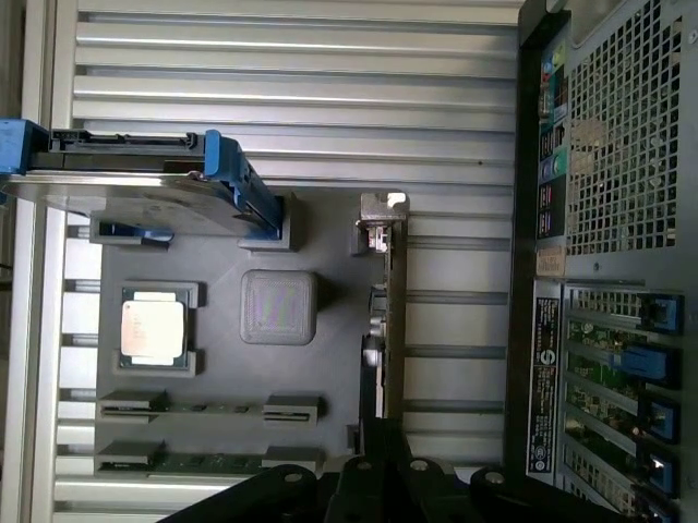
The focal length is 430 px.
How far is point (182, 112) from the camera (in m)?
0.318
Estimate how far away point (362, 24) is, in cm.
31.9
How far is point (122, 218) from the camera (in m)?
0.241
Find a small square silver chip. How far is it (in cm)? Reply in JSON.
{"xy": [152, 330], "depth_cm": 28.9}
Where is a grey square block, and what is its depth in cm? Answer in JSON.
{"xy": [279, 306], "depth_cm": 16.5}
